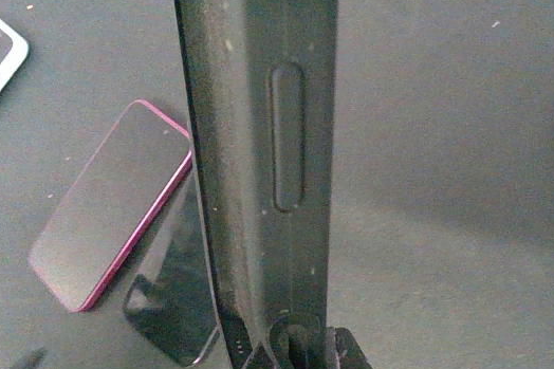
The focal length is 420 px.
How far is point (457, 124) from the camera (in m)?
0.24
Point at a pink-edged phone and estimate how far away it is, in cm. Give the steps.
Pixel: (141, 161)
Endpoints: (51, 288), (171, 119)
Size in the image = √((171 - 51)² + (288 - 119)²) = 207 px
Actual size ≈ 14.8 cm
Depth = focal length × actual size / size in the image = 420 × 14.8 / 207 = 30.0 cm
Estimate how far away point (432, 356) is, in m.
0.21
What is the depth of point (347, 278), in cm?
23.5
